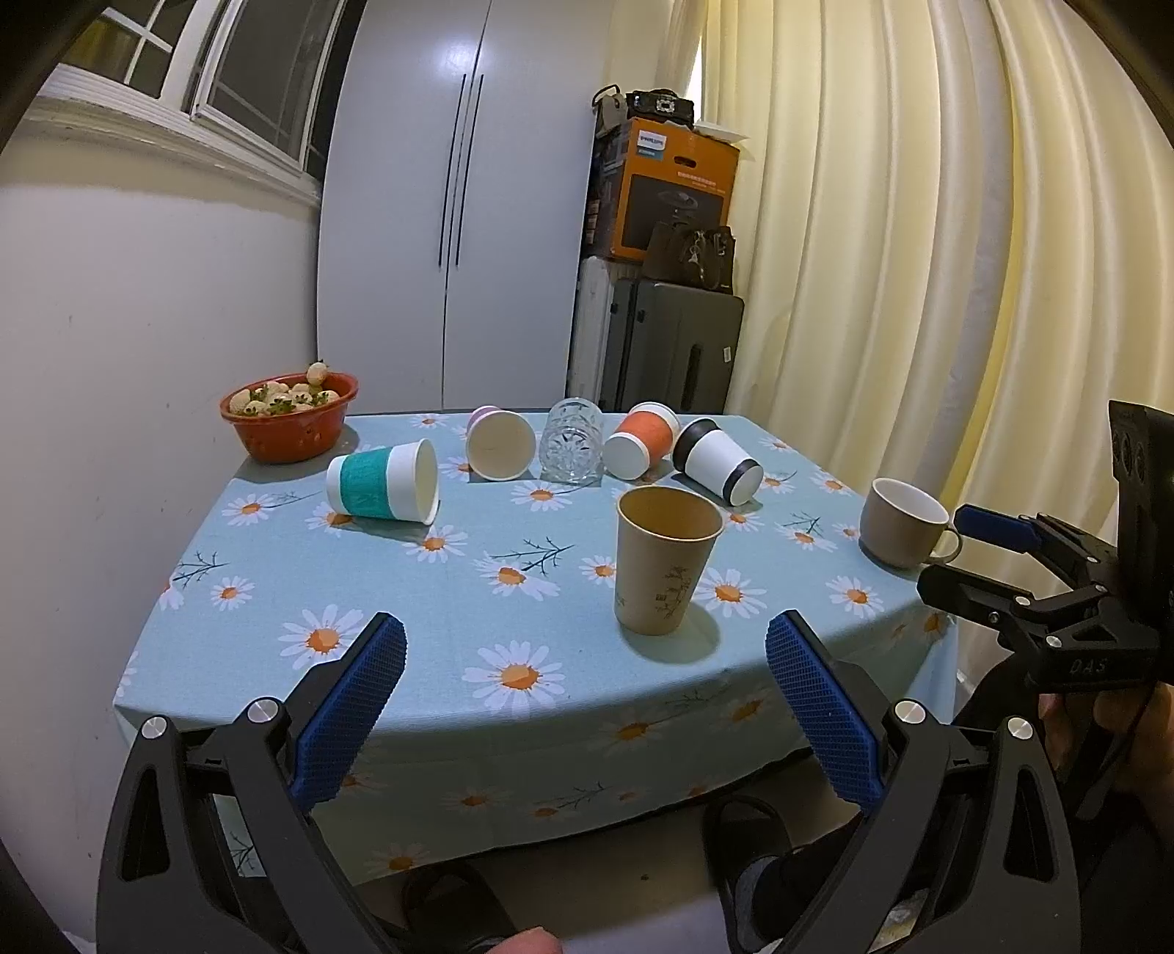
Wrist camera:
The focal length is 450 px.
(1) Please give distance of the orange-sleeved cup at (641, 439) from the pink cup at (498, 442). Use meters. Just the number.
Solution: 0.156
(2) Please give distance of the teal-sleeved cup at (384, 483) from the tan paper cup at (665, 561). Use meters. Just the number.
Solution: 0.236
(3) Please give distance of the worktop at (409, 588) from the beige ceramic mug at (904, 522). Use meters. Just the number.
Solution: 0.455
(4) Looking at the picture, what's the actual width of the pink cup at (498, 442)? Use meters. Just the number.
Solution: 0.076
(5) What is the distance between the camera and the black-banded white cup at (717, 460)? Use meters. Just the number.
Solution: 0.484
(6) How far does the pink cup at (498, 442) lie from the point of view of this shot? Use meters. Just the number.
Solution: 0.467
